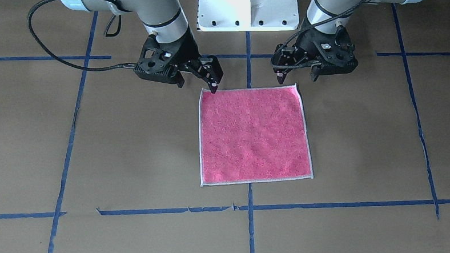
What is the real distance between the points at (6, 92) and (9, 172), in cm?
20.8
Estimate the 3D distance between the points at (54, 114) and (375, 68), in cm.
77.9
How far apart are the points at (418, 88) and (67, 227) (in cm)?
85.5
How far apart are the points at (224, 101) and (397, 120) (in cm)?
41.5
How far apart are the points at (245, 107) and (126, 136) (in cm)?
27.9
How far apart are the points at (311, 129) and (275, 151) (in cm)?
10.3
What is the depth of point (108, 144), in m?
0.88
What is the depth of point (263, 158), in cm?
88.0
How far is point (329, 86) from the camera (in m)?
0.97
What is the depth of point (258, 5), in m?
1.04
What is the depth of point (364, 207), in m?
0.85
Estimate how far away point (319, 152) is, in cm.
89.1
